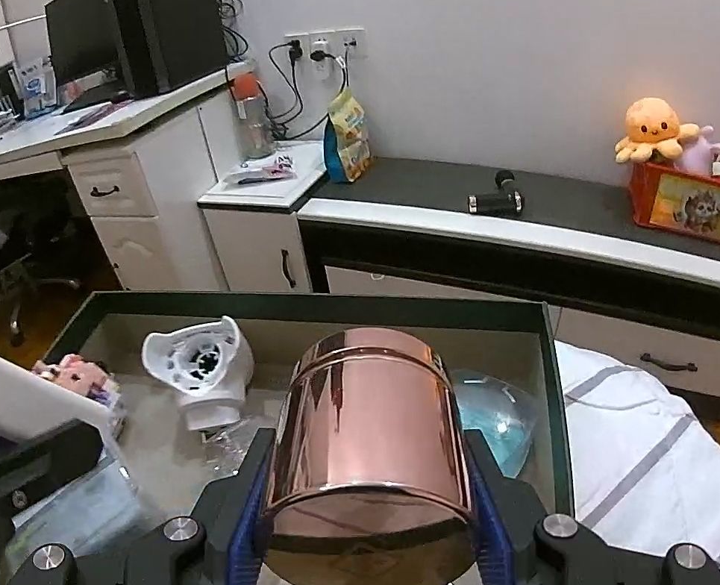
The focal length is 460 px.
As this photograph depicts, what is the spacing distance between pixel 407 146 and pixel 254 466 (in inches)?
49.62

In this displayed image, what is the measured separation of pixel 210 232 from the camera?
48.58 inches

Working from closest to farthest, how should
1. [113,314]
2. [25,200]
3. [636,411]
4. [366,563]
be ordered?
[366,563]
[636,411]
[113,314]
[25,200]

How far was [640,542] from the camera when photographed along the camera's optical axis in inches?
6.23

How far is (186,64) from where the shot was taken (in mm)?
1074

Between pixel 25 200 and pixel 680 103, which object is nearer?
pixel 680 103

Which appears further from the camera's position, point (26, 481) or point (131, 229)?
point (131, 229)

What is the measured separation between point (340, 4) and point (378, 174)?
1.614 ft

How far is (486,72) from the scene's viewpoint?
1.048 metres

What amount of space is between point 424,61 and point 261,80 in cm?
50.2

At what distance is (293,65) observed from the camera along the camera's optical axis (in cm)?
121.6

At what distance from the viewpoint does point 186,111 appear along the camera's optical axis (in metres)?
1.066

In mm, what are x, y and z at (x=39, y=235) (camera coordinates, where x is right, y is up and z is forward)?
(-1242, 246, 1471)

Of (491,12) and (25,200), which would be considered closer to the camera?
(491,12)

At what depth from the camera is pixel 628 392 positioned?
0.747 ft

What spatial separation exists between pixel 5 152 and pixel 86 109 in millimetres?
310

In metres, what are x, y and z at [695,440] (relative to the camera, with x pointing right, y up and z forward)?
(0.183, -0.077, 0.192)

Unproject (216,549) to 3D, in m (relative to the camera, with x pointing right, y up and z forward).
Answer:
(-0.026, -0.045, 0.069)

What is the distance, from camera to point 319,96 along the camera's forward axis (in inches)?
49.25

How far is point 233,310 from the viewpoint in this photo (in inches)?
9.88

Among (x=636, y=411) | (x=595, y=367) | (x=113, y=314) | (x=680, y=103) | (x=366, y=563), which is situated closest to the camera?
(x=366, y=563)

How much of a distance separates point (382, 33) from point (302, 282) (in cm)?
70.6

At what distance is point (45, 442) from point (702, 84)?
129.8 centimetres
